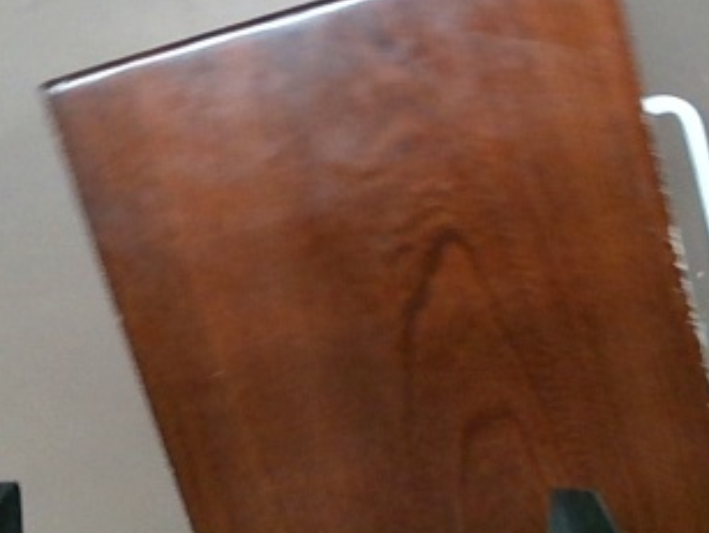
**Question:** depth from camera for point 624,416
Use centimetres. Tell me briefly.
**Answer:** The estimated depth of point 624,416 from the camera is 42.6 cm.

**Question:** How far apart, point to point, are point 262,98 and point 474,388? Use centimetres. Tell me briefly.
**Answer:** As the crow flies, point 262,98 to point 474,388 is 16.5 cm.

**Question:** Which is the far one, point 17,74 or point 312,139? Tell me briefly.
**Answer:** When point 17,74 and point 312,139 are compared by camera distance, the farther is point 17,74.

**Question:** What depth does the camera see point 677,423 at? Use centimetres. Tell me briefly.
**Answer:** The camera sees point 677,423 at a depth of 42.7 cm.

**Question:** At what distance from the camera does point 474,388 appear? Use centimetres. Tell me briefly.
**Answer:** From the viewpoint of this photo, point 474,388 is 42.3 cm away.

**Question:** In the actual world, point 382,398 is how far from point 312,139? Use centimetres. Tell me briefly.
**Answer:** The real-world distance between point 382,398 and point 312,139 is approximately 12.5 cm.

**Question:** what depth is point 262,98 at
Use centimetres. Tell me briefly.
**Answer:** The camera sees point 262,98 at a depth of 38.9 cm.

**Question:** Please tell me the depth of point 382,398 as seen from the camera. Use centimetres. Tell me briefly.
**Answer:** From the lens, point 382,398 is about 42.5 cm away.

